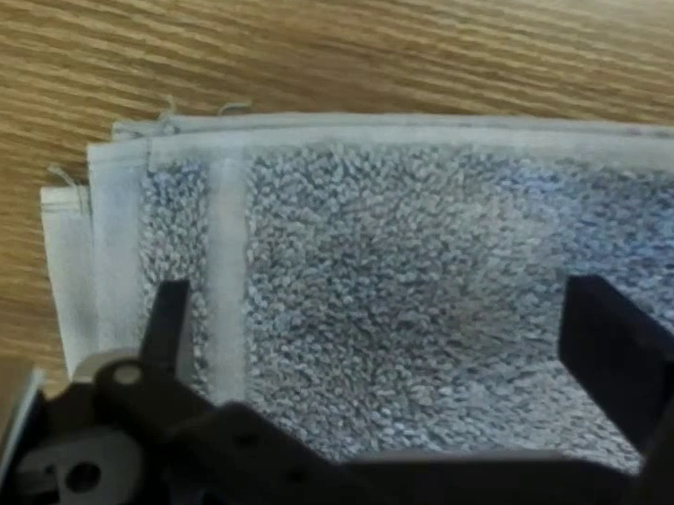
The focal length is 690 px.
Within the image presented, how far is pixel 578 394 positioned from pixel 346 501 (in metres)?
0.135

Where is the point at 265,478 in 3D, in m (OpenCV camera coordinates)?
(-0.009, 0.027, 0.083)

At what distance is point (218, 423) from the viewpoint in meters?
0.093

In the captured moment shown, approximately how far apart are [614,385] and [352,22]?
0.104 meters

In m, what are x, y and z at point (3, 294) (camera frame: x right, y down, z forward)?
(-0.094, 0.012, 0.187)

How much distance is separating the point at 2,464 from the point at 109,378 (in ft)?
0.075

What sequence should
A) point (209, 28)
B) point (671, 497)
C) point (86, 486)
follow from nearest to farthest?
point (671, 497) < point (86, 486) < point (209, 28)

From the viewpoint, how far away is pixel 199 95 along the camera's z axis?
177 millimetres

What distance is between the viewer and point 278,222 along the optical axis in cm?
18.0

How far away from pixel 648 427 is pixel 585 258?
5.9 cm

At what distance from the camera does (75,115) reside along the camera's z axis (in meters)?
0.176

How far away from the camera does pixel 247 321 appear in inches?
7.34

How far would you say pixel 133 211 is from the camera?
177 millimetres

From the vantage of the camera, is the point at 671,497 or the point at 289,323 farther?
the point at 289,323

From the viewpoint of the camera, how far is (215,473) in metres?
0.085

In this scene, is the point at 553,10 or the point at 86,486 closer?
the point at 86,486

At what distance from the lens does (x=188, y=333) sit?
144 millimetres

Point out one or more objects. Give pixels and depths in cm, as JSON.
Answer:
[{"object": "towel", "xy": [432, 235], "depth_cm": 18.3}]
